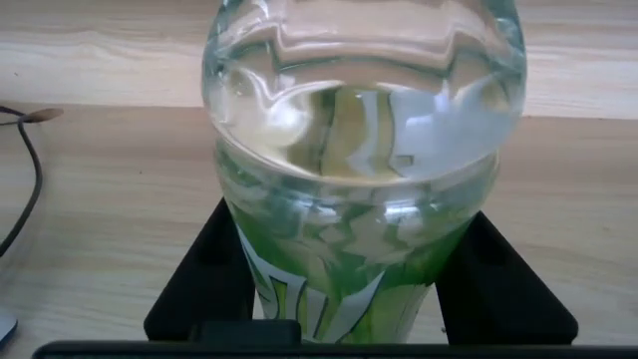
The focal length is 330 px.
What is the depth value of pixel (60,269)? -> 22.8 centimeters
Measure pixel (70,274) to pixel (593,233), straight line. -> 36.6 centimeters
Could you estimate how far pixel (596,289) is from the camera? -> 19.7 centimeters
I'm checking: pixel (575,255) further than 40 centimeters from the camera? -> no
